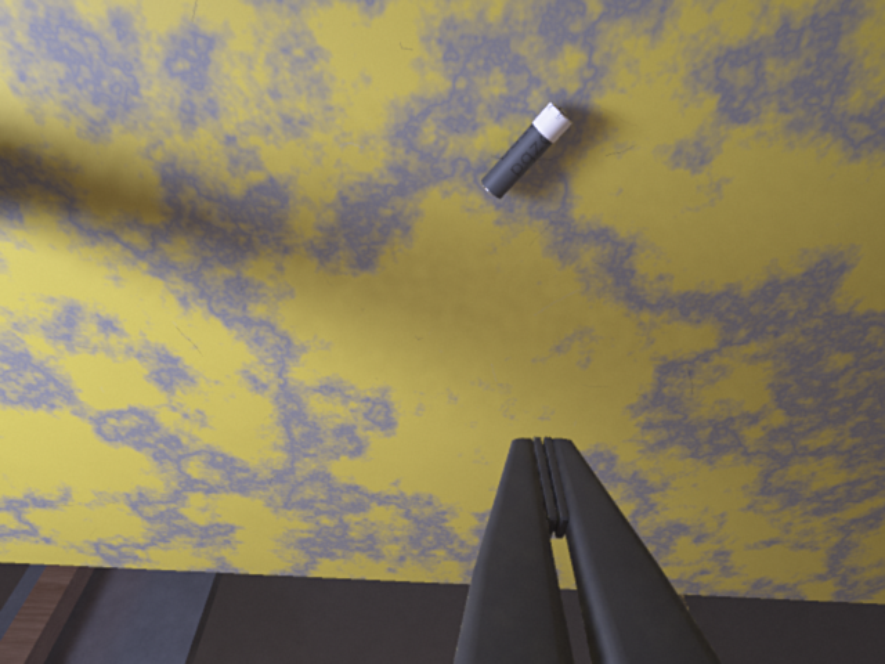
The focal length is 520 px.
Prompt: What's the forward offset of the battery from the fingertips along the tool axis?
Response: 0.168 m

Prompt: Is the gripper pointing at the battery tightly enough, meaning within 0.01 m?
Response: No

Prompt: In which lateral direction, left or right, does the point at x=262, y=448 sit relative to the gripper?
Response: Left

Prompt: Test item: indicate whether the point at x=372, y=547 is located left or right of the gripper.
Response: Left

